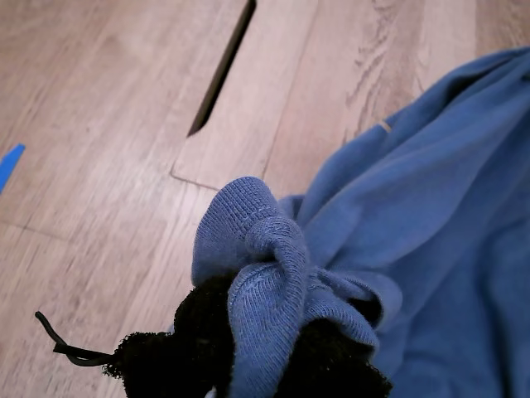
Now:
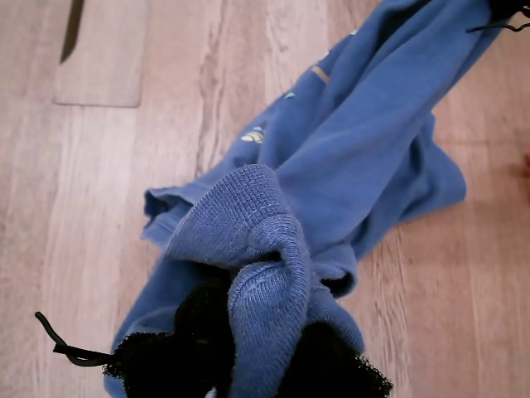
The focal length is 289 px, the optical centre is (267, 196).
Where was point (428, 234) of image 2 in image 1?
out of view
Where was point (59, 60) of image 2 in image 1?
[186, 133]
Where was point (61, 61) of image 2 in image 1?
[188, 135]
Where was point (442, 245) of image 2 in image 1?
out of view
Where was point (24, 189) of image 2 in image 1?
[113, 263]
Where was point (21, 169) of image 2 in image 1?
[116, 239]
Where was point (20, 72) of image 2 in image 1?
[145, 135]
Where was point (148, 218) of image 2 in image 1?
hidden
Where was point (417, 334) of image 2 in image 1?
out of view
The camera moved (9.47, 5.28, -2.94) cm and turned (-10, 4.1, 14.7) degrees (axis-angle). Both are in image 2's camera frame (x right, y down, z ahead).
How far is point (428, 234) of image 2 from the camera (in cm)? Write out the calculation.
In image 1: out of view, so can't triangulate
Depth ~ 30.0 cm
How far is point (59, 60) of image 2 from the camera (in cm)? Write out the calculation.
In image 1: (186, 133)
Lens distortion: small
With the camera's turn undone = (186, 133) rotated by (10, -4.1, -14.7) degrees = (137, 103)
Parallax in x = 137 - 59 = 78 px
Pixels from centre = 137 - 267 = -130 px
Depth = (focal length * move right - pixels from centre * move ahead) / parallax = (289 * 9.47 - (-130) * (-2.94)) / 78 = (2736.83 - 382.2) / 78 = 2354.63 / 78 = 30.2 cm
